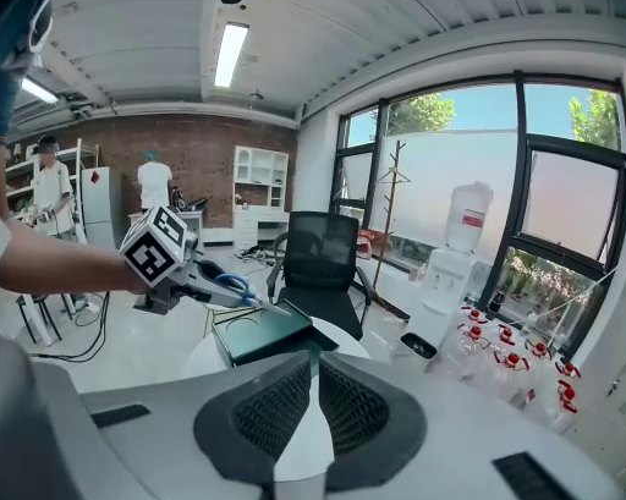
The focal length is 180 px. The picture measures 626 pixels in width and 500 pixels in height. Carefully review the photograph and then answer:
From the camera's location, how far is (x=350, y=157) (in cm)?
308.2

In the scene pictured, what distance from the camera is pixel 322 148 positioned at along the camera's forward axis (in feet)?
10.57

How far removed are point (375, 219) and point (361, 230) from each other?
0.929 ft

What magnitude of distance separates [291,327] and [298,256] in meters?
0.85

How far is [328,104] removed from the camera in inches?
112.45

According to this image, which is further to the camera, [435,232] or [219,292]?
[435,232]

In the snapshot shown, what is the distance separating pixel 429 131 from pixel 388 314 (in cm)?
229.1

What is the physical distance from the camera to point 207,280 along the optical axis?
0.26m

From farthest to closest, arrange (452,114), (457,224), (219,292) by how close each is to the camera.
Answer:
(452,114) > (457,224) > (219,292)

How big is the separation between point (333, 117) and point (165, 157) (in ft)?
10.83

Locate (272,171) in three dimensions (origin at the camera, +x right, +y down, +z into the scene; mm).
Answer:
(-865, -1659, 3700)

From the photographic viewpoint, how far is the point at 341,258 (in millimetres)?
1312

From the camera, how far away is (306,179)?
375.4cm

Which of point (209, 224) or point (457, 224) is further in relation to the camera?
point (209, 224)

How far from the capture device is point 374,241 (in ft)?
8.94

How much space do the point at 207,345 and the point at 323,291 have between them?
973 millimetres

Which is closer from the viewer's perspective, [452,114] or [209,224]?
[452,114]

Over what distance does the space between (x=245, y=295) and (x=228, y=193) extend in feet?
12.87

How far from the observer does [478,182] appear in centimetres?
105.0

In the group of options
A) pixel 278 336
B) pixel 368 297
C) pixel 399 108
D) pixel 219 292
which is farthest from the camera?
pixel 399 108

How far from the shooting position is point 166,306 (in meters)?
0.25

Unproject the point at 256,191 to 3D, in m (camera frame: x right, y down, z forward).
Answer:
(-1.225, -1.272, 3.802)

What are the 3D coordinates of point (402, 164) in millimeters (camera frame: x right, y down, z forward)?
(1203, -1162, 2220)
